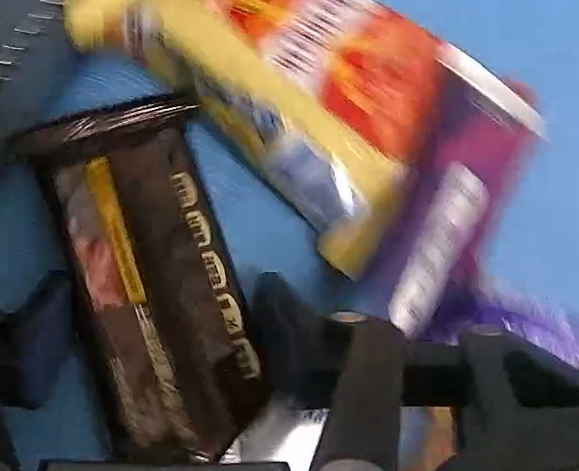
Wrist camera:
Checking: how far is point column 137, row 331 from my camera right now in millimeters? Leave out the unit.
146

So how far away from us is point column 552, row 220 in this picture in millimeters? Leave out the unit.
222

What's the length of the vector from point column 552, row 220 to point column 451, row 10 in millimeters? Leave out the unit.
95

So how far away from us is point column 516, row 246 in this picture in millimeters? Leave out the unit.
214

